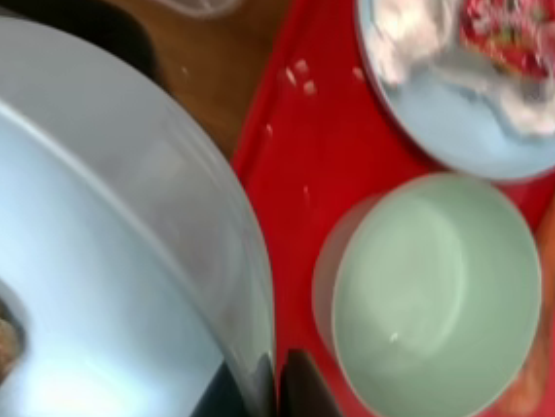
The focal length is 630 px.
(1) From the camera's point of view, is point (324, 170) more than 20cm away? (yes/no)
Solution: yes
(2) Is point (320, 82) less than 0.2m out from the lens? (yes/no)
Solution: no
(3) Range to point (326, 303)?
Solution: Its depth is about 31.8cm.
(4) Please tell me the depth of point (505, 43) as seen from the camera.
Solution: The camera is 31.5cm from point (505, 43).
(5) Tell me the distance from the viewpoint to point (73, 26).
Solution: 25.4cm, roughly.
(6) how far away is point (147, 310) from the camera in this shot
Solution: 12.9cm.
